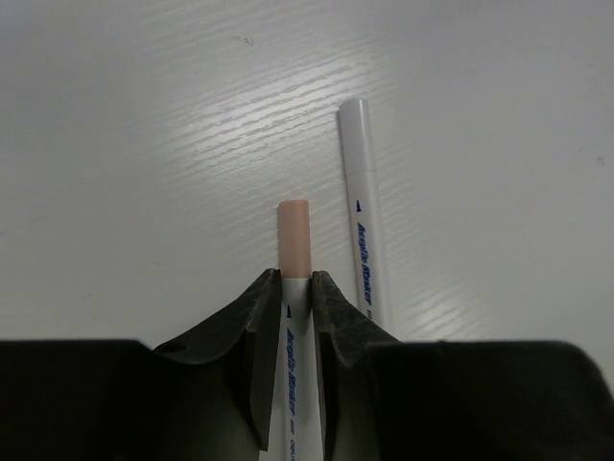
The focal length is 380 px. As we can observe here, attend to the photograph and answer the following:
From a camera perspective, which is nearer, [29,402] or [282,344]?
[29,402]

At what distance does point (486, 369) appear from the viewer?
3.2 centimetres

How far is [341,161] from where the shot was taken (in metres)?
0.154

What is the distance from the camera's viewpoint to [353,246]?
0.502 ft

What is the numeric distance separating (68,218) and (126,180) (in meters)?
0.024

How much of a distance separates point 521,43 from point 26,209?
0.217m

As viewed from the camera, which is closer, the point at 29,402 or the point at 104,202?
the point at 29,402

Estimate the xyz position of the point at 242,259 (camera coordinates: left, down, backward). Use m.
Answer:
(0.026, 0.009, -0.146)

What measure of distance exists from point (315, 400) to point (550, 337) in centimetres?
11.3

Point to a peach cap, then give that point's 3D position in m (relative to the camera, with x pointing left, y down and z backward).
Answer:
[295,238], at (0.006, 0.001, -0.147)

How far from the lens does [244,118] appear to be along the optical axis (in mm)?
147

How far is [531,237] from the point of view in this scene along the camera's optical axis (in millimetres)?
171

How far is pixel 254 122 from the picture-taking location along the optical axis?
0.484 feet

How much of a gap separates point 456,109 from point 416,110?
0.019m

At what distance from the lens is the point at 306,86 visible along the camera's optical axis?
0.152 meters

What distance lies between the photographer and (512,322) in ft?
0.554

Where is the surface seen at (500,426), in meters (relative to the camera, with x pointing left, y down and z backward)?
(-0.015, 0.015, -0.029)

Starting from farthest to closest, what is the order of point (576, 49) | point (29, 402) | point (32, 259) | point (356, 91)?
point (576, 49)
point (356, 91)
point (32, 259)
point (29, 402)
